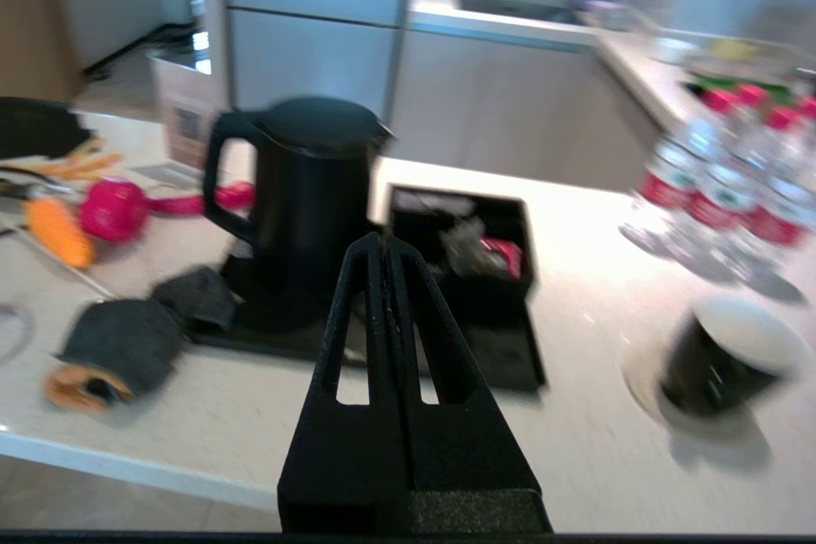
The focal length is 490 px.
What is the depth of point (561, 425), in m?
0.46
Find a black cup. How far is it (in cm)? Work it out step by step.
Position in the image: (740, 350)
Opposite edges: (697, 304), (752, 397)
Size in pixels = √((752 - 697)² + (397 - 304)²) = 108 px
Physical size ≈ 9.4 cm
Distance = focal length · physical size / size in pixels = 490 · 9.4 / 108 = 42.6 cm
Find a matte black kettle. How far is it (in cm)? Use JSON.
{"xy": [317, 137], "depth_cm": 45.5}
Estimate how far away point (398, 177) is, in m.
0.81
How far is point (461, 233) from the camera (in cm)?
50.4
